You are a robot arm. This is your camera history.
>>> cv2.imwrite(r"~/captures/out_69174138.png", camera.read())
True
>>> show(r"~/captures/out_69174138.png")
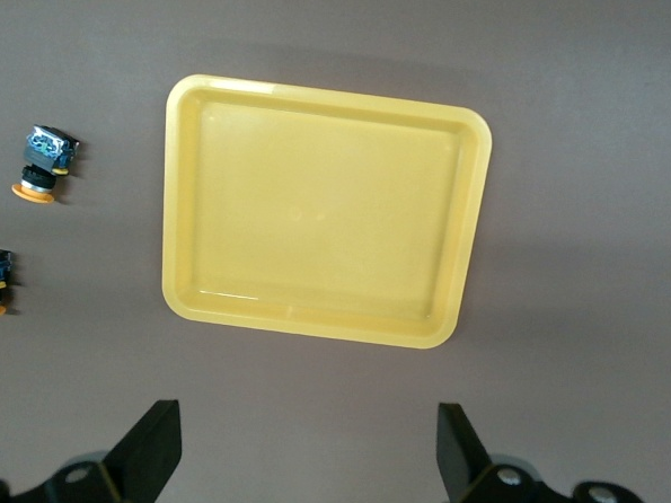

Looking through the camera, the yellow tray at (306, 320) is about fifty centimetres away.
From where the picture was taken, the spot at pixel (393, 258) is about fifty centimetres away.
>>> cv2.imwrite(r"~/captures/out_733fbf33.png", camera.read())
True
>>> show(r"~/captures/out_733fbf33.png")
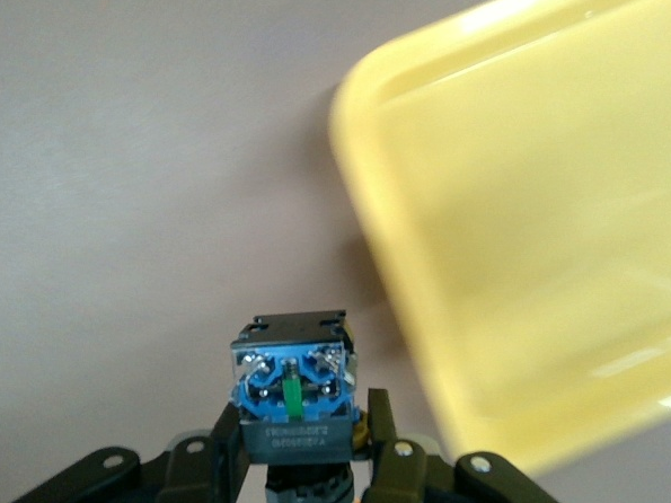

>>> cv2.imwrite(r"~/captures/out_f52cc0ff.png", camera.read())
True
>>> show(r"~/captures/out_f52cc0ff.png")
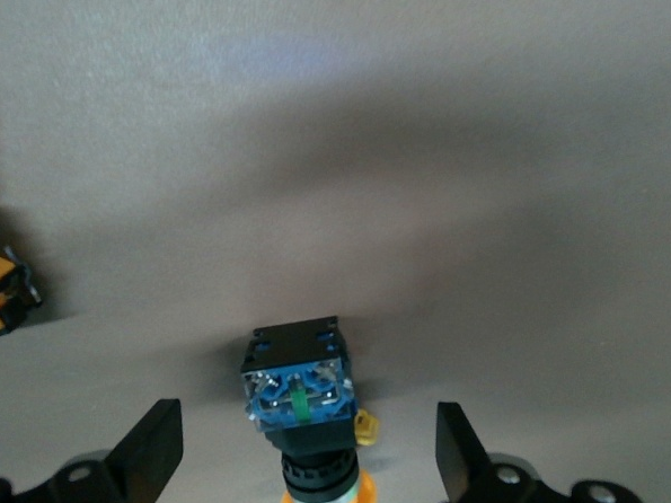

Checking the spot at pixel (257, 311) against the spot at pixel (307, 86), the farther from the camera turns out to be the spot at pixel (257, 311).
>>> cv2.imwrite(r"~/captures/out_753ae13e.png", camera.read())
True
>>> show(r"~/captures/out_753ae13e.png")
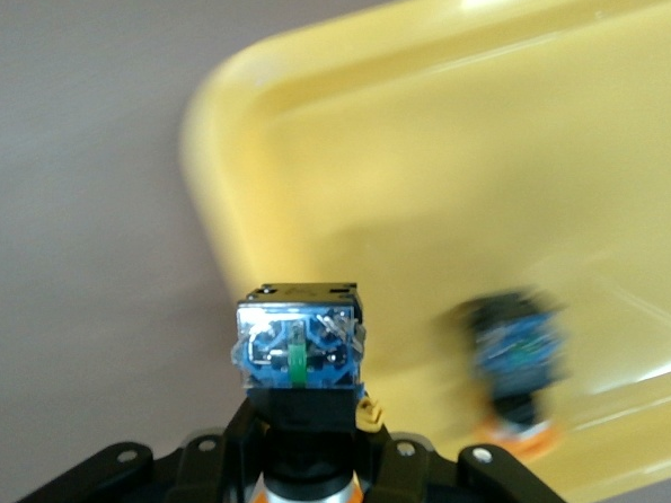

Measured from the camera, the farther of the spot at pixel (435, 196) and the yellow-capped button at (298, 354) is the spot at pixel (435, 196).
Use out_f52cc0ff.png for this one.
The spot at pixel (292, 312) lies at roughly sixteen centimetres from the camera.
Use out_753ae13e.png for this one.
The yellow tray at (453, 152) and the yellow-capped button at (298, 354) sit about twelve centimetres from each other.
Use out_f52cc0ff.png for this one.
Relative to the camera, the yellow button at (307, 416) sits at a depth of fourteen centimetres.
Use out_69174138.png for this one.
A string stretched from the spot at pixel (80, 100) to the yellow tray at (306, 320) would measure thirty-five centimetres.
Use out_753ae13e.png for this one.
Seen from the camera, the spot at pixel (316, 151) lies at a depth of nineteen centimetres.
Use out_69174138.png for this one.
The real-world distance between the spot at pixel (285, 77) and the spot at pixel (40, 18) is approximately twenty-six centimetres.
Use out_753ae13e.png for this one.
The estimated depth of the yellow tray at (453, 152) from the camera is nineteen centimetres.
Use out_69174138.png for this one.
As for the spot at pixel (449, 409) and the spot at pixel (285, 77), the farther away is the spot at pixel (285, 77).
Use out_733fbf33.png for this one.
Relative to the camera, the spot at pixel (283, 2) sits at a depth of twenty-one centimetres.
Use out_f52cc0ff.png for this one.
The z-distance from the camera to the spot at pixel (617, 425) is eighteen centimetres.
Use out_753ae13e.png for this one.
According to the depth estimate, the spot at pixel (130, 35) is seventeen centimetres from the camera.
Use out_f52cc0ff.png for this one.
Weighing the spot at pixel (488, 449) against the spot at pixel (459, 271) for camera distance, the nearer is the spot at pixel (459, 271).
